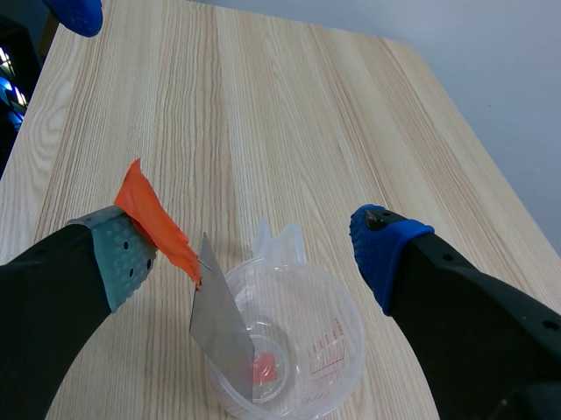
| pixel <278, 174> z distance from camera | 38.0 cm. |
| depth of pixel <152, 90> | 40.3 cm. |
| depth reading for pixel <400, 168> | 43.9 cm. |
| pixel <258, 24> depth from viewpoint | 55.9 cm. |
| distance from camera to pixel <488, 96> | 66.4 cm. |
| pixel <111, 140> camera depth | 34.6 cm. |
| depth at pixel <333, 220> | 36.3 cm. |
